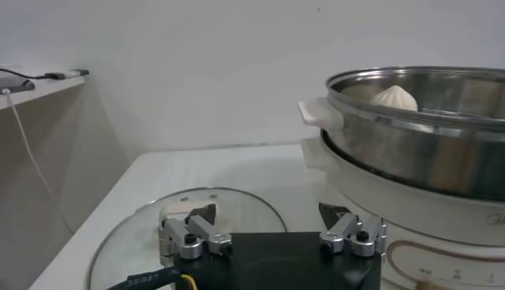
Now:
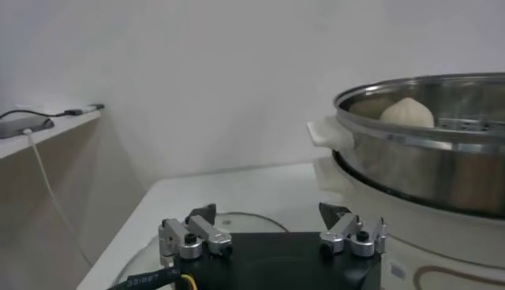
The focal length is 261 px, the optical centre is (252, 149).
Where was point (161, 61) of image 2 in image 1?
[152, 30]
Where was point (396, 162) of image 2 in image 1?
[382, 143]
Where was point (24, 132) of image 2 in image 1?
[2, 92]
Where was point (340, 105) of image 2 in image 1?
[332, 87]
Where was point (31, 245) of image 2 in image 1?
[6, 212]
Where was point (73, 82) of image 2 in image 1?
[56, 43]
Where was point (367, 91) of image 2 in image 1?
[359, 76]
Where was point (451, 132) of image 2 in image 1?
[434, 116]
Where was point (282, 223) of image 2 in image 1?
[268, 201]
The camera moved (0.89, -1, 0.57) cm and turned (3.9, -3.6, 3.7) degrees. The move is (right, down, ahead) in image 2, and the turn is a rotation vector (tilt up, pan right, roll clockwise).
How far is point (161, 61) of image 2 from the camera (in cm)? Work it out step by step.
In image 1: (152, 30)
Lens distortion: small
With the camera's turn undone = (152, 30) rotated by (-3.9, 3.6, -3.7) degrees = (166, 59)
Parallax in x = 166 − 161 = 5 px, too small to triangulate
Depth by eye ≈ 61.0 cm
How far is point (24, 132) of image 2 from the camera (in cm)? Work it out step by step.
In image 1: (2, 92)
Lens distortion: small
With the camera's turn undone = (2, 92) rotated by (-3.9, 3.6, -3.7) degrees = (32, 128)
Parallax in x = 32 − 24 = 8 px, too small to triangulate
Depth by eye ≈ 45.5 cm
